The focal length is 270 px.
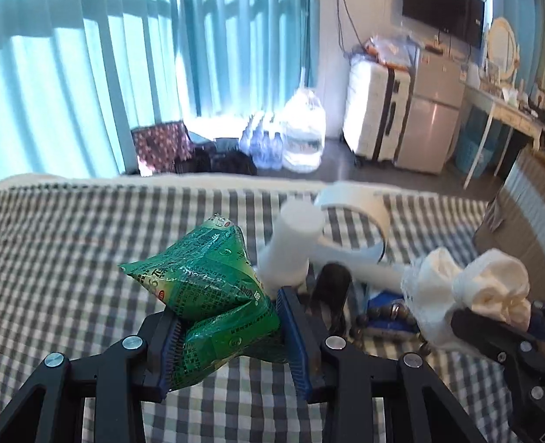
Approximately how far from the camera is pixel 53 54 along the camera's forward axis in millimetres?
482

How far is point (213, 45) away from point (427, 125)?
1.475 m

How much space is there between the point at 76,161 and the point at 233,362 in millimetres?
873

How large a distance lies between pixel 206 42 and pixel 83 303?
1.842 metres

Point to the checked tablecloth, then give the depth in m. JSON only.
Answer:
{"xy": [24, 274], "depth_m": 0.210}

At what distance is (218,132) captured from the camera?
1.765m

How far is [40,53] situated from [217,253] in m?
0.854

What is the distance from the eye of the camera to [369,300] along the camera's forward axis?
22.5cm

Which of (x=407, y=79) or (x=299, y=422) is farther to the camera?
(x=407, y=79)

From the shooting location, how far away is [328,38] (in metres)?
1.422

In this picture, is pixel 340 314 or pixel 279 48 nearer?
pixel 340 314

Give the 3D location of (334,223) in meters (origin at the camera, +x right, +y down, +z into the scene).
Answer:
(0.070, 0.002, 0.299)

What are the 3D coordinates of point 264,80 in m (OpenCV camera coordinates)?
(-0.026, -0.978, 1.694)

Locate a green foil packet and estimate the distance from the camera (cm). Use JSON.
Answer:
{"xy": [208, 274], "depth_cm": 9.8}

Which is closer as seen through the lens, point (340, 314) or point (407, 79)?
point (340, 314)

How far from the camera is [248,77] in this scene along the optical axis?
168.1 cm

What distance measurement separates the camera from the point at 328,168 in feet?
5.107

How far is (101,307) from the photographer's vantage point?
0.677 feet

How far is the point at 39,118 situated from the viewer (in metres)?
0.513
